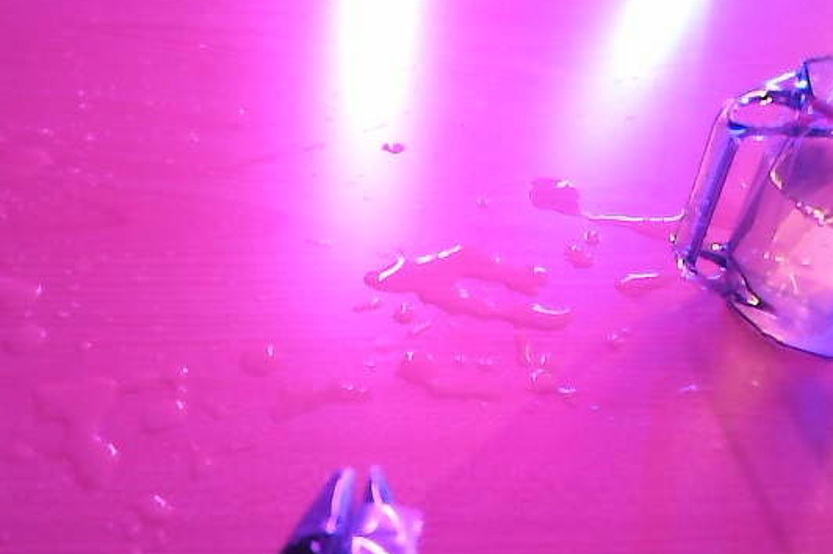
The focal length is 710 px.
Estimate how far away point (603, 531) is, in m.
0.23
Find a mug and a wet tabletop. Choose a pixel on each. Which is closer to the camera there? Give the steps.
Mug: at (821, 224), depth ≈ 25.9 cm
Wet tabletop: at (147, 72), depth ≈ 42.9 cm
Compare the depths: 25.9 < 42.9
Answer: mug
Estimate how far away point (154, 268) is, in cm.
29.7
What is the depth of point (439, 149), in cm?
39.4
